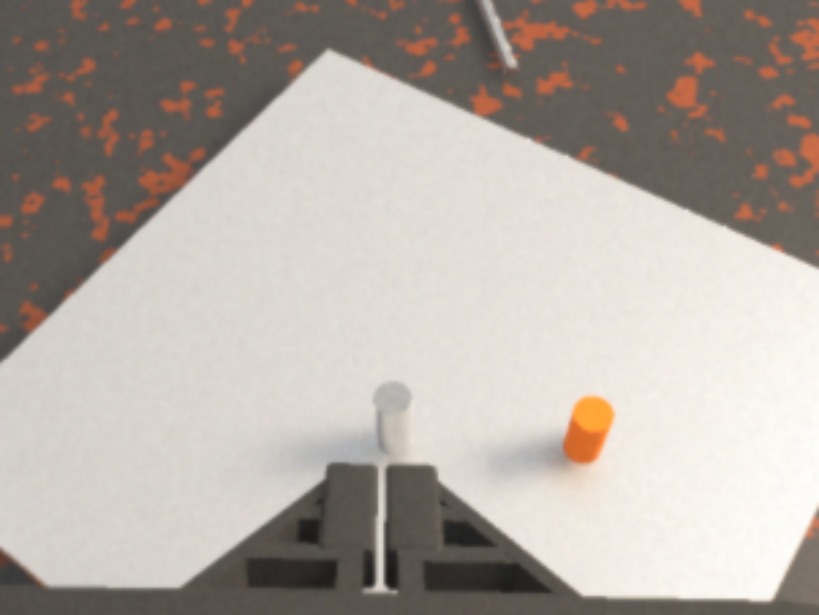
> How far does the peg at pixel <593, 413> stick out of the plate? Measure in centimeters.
1.4 cm
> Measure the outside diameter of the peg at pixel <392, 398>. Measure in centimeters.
0.7 cm
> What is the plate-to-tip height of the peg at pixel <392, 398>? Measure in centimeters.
1.7 cm
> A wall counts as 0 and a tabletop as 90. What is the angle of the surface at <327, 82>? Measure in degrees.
90°
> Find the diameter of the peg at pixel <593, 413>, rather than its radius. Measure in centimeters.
0.7 cm
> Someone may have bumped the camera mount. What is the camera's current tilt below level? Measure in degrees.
56°
